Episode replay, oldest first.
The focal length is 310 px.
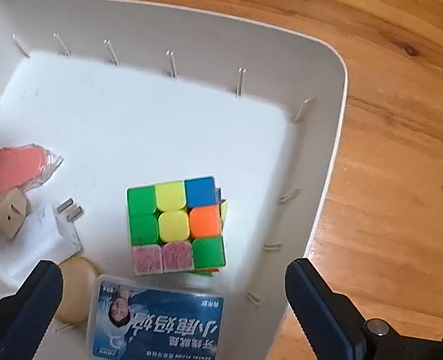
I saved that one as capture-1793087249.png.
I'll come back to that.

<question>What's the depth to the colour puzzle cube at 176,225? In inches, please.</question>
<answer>7.0</answer>
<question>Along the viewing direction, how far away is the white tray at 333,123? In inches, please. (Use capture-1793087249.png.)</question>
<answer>6.6</answer>
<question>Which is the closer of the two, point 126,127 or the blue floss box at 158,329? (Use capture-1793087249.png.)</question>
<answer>blue floss box at 158,329</answer>
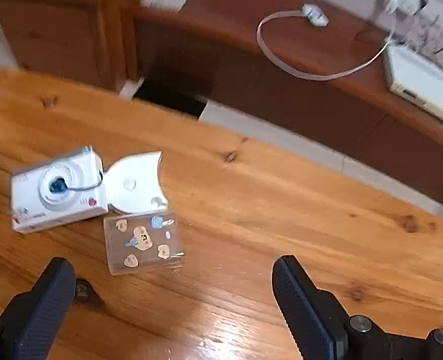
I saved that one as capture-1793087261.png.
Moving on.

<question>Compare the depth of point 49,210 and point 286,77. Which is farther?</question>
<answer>point 286,77</answer>
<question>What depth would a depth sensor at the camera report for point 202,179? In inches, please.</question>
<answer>11.5</answer>
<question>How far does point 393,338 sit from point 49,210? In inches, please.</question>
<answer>9.6</answer>
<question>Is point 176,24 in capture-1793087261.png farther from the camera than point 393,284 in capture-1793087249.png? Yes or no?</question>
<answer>Yes.</answer>
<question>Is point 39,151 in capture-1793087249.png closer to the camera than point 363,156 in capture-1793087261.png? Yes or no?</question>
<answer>Yes.</answer>
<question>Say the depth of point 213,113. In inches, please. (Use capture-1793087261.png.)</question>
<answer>43.7</answer>
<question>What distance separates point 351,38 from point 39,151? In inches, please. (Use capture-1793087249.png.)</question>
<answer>12.3</answer>
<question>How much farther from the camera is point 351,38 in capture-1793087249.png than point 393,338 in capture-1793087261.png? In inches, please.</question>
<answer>7.9</answer>
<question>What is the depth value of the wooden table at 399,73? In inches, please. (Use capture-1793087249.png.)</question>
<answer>10.4</answer>
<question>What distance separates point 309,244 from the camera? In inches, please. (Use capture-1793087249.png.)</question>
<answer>5.7</answer>
